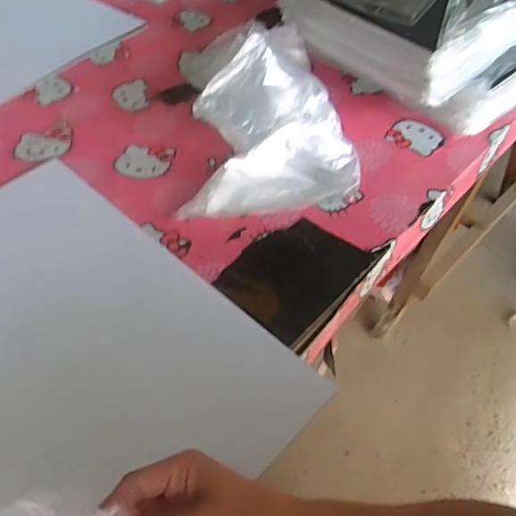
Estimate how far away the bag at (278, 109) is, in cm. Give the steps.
Edges: (260, 24), (260, 214)
True size ≈ 27.0 cm
Size in pixels = 214 − 24 = 190 px
Focal length ≈ 500 px
Distance = focal length × true size ÷ size in pixels = 500 × 27.0 ÷ 190 = 71.1 cm
